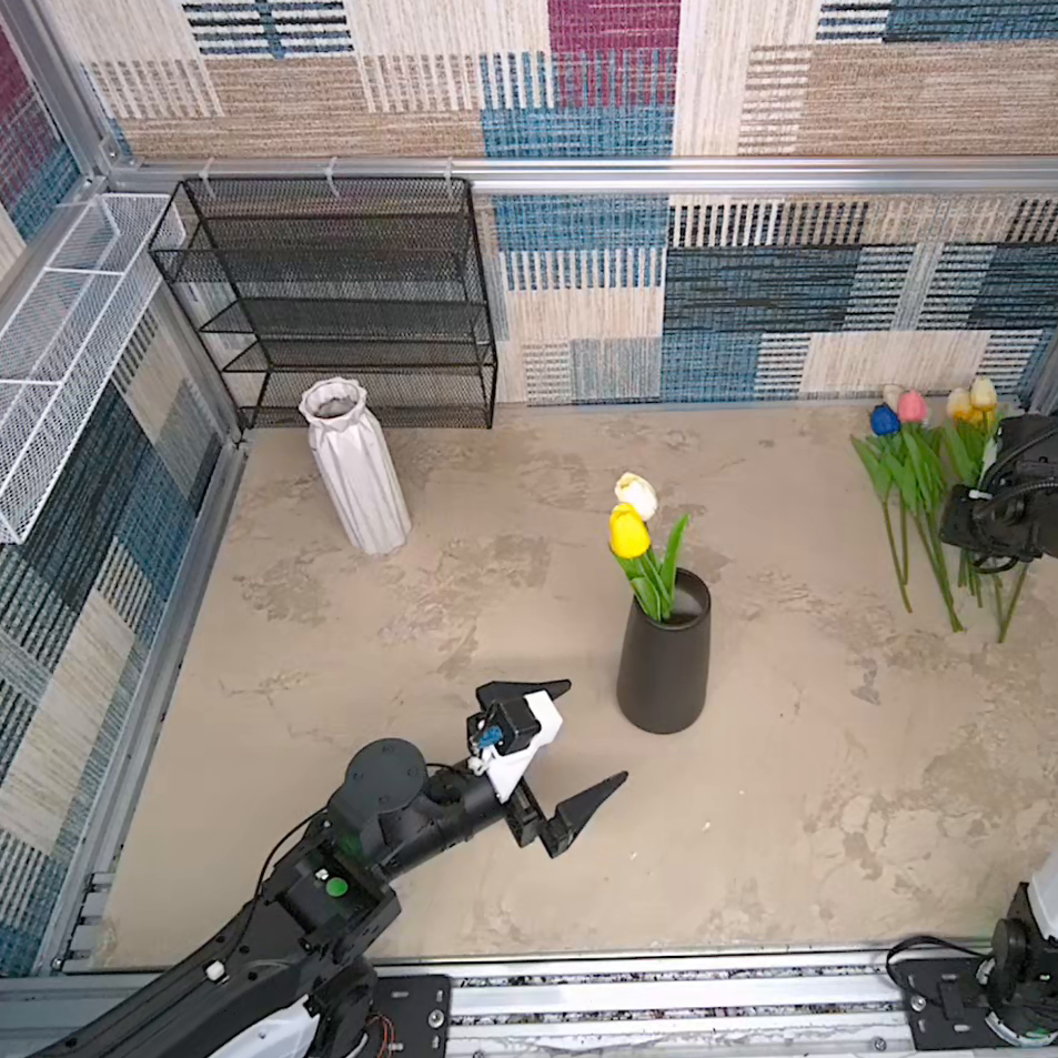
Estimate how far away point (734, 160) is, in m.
0.983
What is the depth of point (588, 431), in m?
1.232
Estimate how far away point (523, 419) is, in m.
1.238
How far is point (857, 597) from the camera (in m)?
1.038
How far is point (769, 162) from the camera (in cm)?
98.7
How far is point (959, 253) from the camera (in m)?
1.109
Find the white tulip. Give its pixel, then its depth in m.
(661, 580), 0.782 m
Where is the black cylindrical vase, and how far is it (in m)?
(661, 675), 0.913 m
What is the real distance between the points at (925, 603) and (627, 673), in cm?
39.6
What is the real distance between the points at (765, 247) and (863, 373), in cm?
28.3
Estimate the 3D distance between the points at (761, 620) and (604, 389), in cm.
43.7
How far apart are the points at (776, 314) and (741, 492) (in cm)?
25.4
